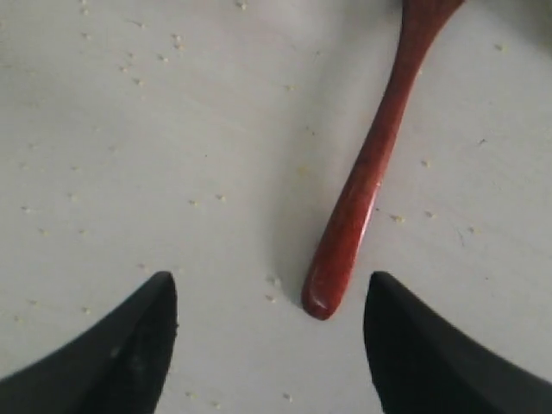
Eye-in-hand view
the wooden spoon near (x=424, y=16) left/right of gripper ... right
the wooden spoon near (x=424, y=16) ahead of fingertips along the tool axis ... 7cm
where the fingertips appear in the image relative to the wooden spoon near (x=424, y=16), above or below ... below
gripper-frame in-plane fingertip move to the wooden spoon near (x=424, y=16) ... 6cm to the right and 8cm up
